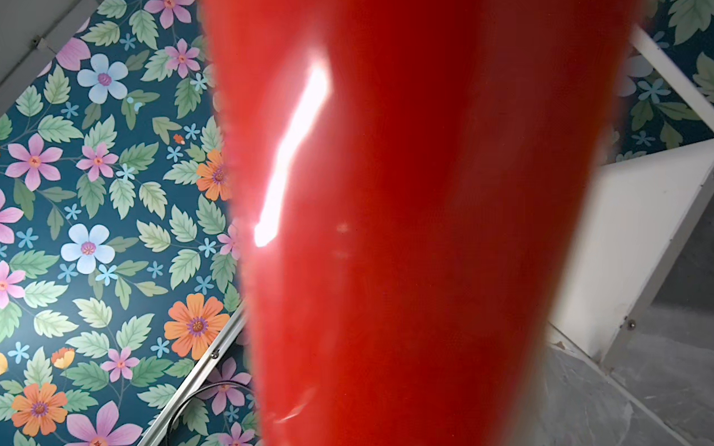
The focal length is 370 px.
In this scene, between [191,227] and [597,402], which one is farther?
[191,227]

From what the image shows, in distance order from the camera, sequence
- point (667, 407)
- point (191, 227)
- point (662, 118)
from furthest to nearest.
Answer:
point (191, 227)
point (662, 118)
point (667, 407)

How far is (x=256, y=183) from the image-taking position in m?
0.066

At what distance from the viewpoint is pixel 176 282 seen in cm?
73.4

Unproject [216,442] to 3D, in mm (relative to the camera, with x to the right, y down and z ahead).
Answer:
(-277, 408, 721)

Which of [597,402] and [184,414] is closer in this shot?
[597,402]

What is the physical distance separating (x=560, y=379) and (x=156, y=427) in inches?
27.03

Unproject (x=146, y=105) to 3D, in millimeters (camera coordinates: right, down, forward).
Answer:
(-414, -215, 753)

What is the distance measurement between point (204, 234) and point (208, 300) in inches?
4.89

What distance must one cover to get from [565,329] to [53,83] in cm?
91.9

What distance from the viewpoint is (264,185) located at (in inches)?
2.56

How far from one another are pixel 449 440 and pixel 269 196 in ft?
0.171

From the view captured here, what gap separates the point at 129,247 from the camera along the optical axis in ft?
2.377

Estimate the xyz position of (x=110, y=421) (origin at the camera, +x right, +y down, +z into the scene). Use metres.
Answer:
(-0.461, 0.349, 0.688)

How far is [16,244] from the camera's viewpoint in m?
0.690

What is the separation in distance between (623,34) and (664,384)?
441mm

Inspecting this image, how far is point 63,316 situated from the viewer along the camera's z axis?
691 millimetres

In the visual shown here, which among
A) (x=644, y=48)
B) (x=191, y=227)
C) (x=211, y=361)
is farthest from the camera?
(x=191, y=227)

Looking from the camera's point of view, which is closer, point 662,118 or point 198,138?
point 662,118

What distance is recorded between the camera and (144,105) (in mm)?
753

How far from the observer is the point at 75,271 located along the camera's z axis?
2.308ft

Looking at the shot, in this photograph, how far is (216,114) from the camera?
77.7 centimetres

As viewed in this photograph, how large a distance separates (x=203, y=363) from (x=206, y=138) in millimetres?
416
